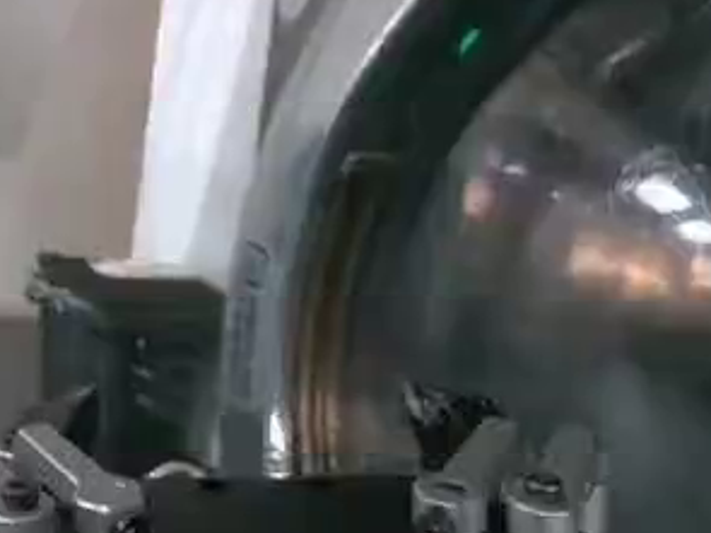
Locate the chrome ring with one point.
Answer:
(408,121)

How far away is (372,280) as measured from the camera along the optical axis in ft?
1.428

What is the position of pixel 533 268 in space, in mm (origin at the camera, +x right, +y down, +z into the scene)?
(83, 0, 401)

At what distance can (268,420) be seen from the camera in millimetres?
431

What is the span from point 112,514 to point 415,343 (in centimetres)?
31.1

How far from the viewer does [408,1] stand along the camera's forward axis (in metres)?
0.369

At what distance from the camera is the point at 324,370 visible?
1.433 ft

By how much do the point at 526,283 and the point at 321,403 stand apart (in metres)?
0.124

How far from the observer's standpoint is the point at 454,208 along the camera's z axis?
42.0cm

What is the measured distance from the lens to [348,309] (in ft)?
1.434

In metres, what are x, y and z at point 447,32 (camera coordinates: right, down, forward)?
(0.041, -0.108, 0.375)

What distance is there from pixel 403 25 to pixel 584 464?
25.3cm

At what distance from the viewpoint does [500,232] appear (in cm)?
40.9

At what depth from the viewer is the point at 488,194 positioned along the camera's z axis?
16.17 inches

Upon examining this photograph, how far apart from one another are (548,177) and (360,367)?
5.47 inches
